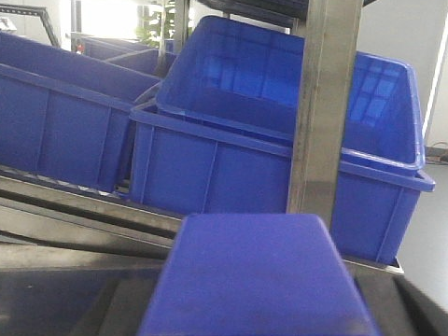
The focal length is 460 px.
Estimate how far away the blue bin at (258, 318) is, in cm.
7.5
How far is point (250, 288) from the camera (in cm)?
8.5
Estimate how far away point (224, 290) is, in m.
0.084
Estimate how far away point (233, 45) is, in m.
0.927
